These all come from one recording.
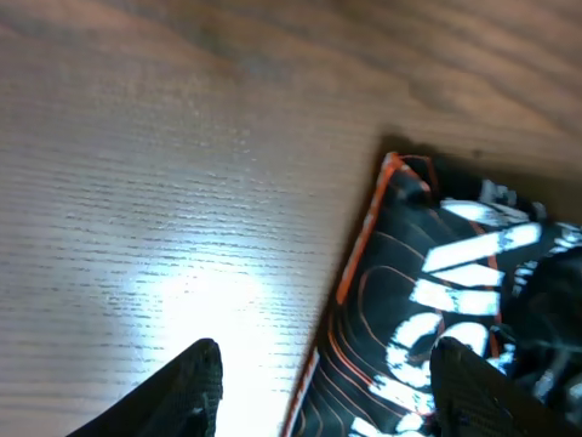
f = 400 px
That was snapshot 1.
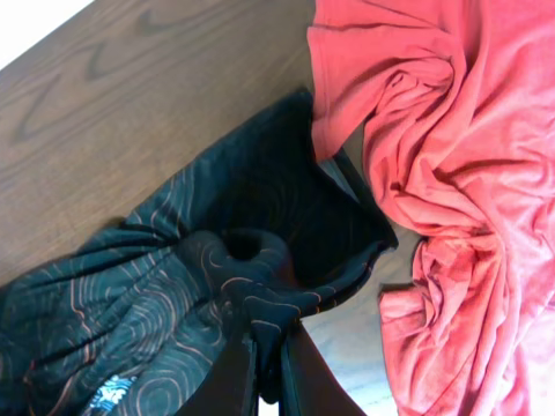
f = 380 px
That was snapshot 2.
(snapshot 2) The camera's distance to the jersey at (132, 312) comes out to 433 mm.
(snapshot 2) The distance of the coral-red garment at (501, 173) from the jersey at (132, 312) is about 427 mm.
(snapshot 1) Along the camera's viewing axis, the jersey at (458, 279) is 168 mm out.
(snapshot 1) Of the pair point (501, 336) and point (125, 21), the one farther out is point (501, 336).
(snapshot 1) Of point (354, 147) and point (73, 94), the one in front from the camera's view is point (73, 94).
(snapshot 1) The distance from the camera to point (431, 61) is 184 mm.
